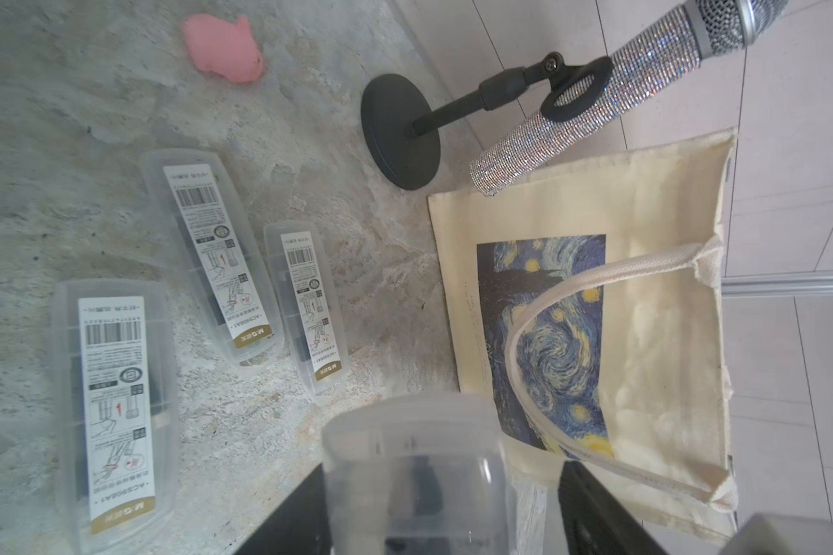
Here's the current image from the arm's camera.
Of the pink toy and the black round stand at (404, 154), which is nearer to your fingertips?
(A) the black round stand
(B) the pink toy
B
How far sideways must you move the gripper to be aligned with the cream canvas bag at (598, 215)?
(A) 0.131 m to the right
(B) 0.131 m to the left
A
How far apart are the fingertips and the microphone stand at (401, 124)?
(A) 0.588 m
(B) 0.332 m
B
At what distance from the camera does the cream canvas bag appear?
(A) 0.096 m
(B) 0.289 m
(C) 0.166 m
B
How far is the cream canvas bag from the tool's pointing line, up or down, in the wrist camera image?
0.011 m up
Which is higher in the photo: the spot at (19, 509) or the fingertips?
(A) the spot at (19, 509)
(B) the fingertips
B
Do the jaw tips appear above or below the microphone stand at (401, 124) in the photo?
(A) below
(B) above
A
